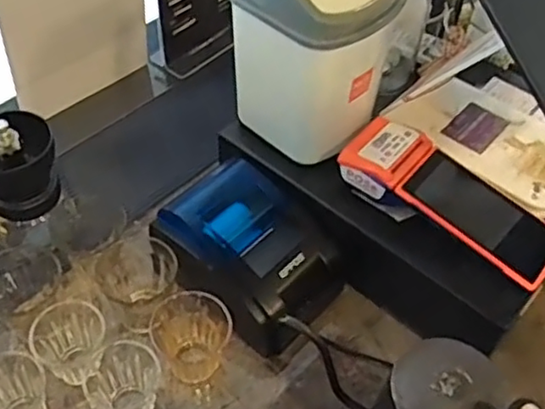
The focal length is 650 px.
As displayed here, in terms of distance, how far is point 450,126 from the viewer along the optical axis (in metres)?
0.72

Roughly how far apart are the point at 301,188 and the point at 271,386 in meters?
0.20

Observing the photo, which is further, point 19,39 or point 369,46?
point 19,39

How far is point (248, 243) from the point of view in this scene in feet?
2.27

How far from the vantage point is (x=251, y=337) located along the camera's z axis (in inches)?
25.72

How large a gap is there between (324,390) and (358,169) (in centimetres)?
21.7

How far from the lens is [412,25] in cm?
73.4

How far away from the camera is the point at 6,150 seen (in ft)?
2.05

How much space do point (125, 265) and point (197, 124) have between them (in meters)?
0.22

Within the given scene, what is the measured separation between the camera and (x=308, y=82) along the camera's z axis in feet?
2.10

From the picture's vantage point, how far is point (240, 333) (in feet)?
2.17

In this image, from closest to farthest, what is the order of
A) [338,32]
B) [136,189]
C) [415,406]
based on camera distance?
[415,406], [338,32], [136,189]

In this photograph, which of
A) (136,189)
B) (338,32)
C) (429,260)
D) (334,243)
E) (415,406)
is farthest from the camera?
(136,189)

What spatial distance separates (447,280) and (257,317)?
7.18 inches

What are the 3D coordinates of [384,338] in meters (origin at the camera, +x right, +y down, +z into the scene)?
(0.116, 0.139, 0.692)

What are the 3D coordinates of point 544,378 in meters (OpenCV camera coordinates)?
(0.271, 0.173, 0.670)

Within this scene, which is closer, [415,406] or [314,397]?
[415,406]

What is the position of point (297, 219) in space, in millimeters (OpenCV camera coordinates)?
(27, 16, 699)

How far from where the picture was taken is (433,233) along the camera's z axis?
629mm

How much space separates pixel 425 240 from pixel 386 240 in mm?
38

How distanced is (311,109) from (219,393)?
0.29 meters

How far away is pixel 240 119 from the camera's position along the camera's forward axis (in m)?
0.73

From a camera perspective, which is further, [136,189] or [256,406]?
[136,189]
